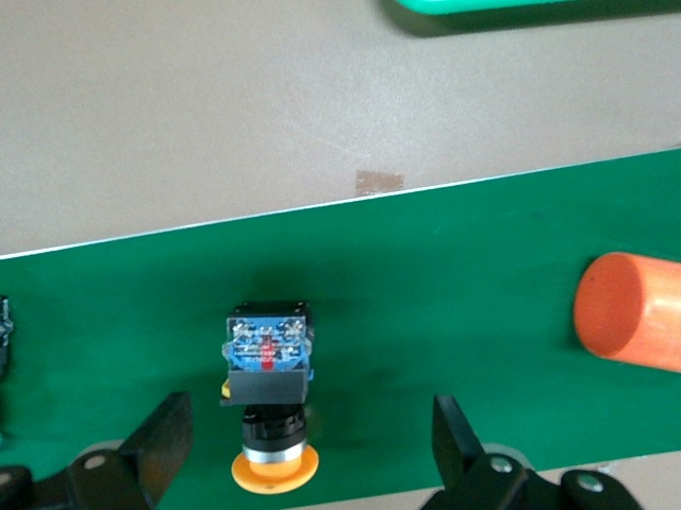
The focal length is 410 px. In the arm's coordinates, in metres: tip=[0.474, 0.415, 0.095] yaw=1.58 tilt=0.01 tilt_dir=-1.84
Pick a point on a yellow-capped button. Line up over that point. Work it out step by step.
Yellow-capped button: at (268, 372)
Where the gripper would land: (320, 375)
Gap right in the picture: about -0.016 m
Gap up in the picture: about 0.020 m
Picture right, in the arm's axes = (cos(yaw), sin(yaw)) = (cos(1.58), sin(1.58)) = (-0.009, 1.000)
Picture up, in the arm's axes = (-sin(yaw), cos(yaw)) = (-1.000, -0.009)
Move = gap right * picture right + gap up * picture up = -0.016 * (-0.009, 1.000) + 0.020 * (-1.000, -0.009) = (-0.020, -0.016) m
Target = tip + move = (0.474, 0.415) + (-0.020, -0.016) = (0.454, 0.399) m
Length of the move = sqrt((-0.020)^2 + (-0.016)^2) = 0.026 m
Lined up already (within 0.02 m)? 0.026 >= 0.02, so no
